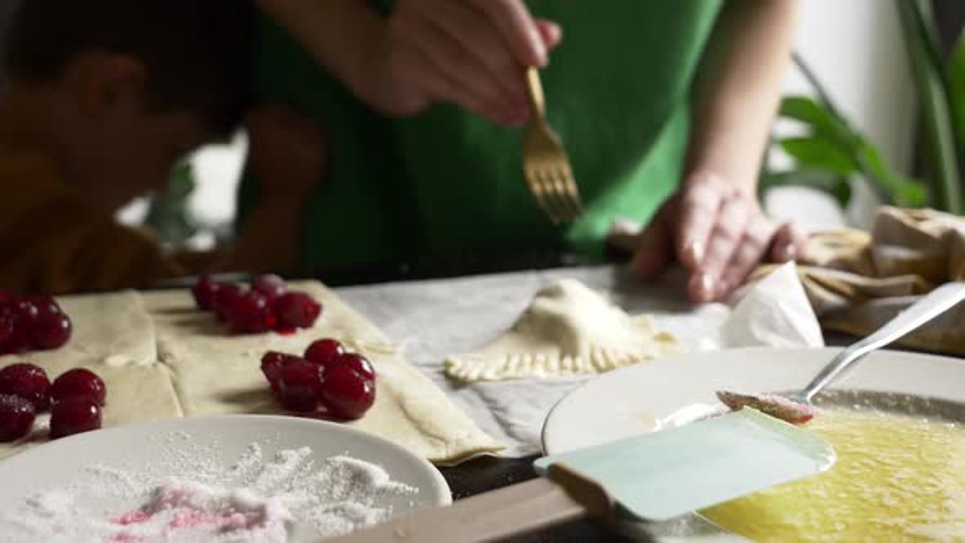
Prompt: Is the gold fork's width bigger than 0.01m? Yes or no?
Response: Yes

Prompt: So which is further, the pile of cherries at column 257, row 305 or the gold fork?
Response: It's the gold fork.

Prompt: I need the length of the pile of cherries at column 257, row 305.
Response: 0.067m.

